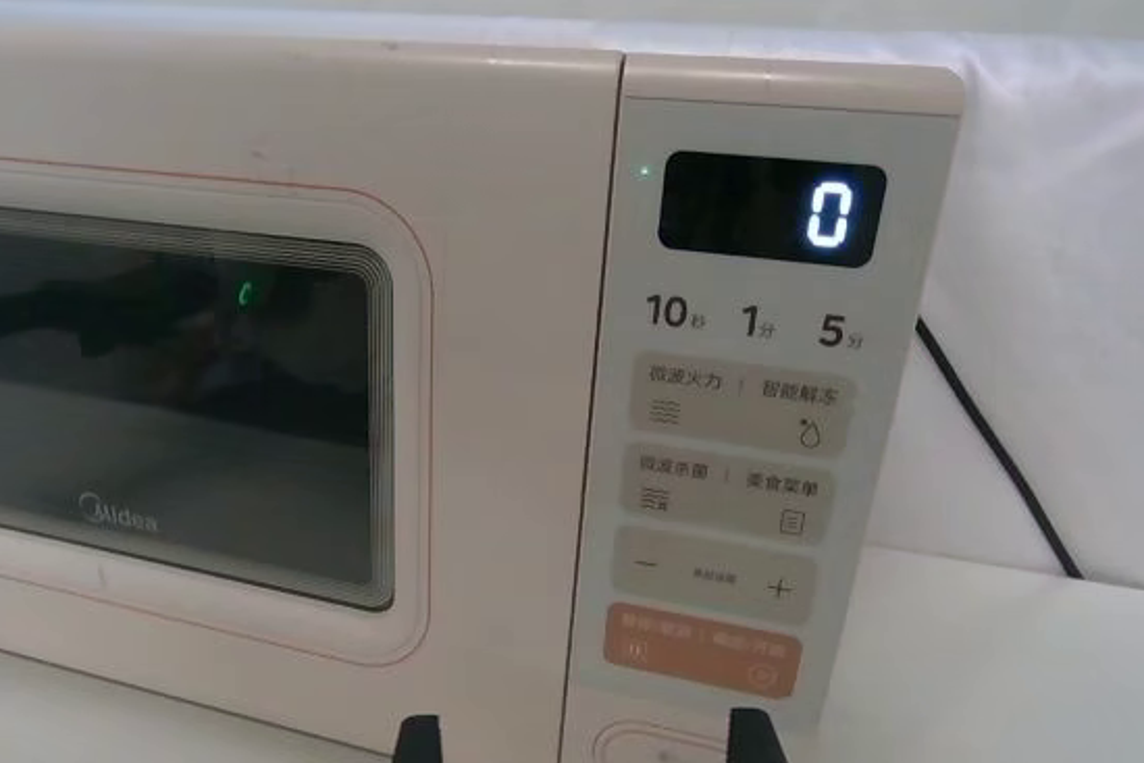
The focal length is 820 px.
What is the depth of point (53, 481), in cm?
31.5
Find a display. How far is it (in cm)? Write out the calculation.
Location: (729, 204)
Edge pixels: (661, 197), (879, 218)
Size in pixels = √((879 − 661)² + (218 − 197)²) = 219 px
True size ≈ 5.3 cm
Distance from the camera = focal length × true size ÷ size in pixels = 820 × 5.3 ÷ 219 = 19.8 cm
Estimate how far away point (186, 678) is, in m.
0.33
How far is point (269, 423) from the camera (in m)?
0.27
